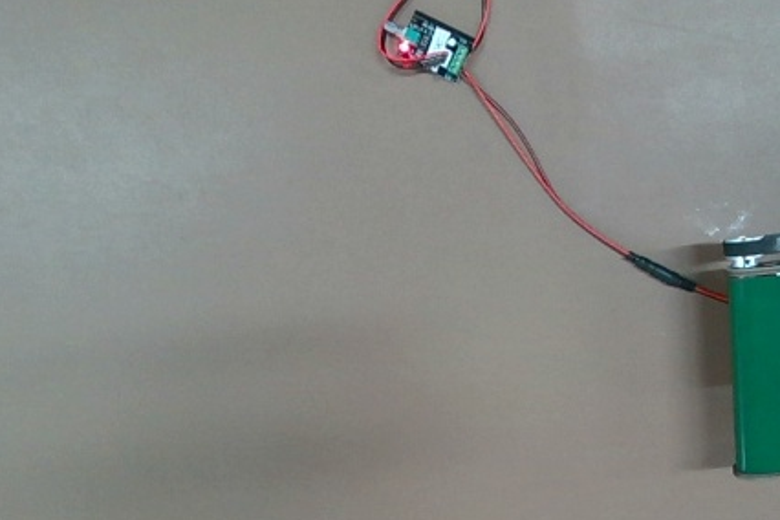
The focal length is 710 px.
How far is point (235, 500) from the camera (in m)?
0.614
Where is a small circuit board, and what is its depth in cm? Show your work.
Location: (431, 41)
Edges: (405, 32), (463, 59)
Span in pixels = sqrt((463 - 405)**2 + (59 - 32)**2) = 64 px
True span ~ 4.7 cm
Depth = focal length * true span / span in pixels = 710 * 4.7 / 64 = 52.1 cm
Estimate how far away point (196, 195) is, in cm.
56.1
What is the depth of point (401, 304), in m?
0.576
